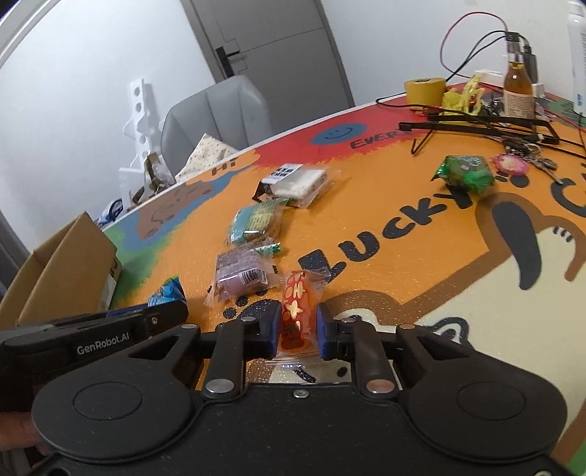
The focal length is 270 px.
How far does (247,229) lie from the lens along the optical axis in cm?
25.0

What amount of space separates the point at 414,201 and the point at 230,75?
1820mm

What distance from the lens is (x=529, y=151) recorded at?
22.5 centimetres

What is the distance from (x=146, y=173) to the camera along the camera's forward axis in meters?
1.587

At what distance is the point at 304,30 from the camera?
4.852ft

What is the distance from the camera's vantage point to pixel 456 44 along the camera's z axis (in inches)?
24.28

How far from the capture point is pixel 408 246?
0.199 metres

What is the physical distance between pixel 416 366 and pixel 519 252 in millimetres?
154

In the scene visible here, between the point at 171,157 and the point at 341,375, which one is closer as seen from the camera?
the point at 341,375

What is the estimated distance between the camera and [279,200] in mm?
276

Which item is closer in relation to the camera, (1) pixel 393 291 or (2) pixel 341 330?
(2) pixel 341 330

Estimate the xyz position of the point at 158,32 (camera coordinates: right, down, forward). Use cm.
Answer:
(-96.7, -141.3, 125.4)

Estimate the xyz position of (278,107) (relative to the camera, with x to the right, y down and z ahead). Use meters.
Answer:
(-0.158, -0.953, 1.782)

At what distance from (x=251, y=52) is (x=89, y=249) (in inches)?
70.60

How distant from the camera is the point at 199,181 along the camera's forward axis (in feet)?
1.594

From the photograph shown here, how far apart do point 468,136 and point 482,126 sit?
4.3cm

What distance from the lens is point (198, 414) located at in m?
0.046

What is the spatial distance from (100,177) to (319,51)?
191.5 centimetres

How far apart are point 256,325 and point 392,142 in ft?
1.069

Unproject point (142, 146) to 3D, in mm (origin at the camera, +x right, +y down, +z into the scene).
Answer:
(-1095, -659, 1586)

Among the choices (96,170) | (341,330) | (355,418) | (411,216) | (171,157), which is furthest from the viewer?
(96,170)

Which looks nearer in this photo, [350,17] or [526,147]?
[526,147]

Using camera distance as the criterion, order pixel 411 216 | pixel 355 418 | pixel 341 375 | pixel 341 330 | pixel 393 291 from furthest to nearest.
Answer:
1. pixel 411 216
2. pixel 393 291
3. pixel 341 375
4. pixel 341 330
5. pixel 355 418
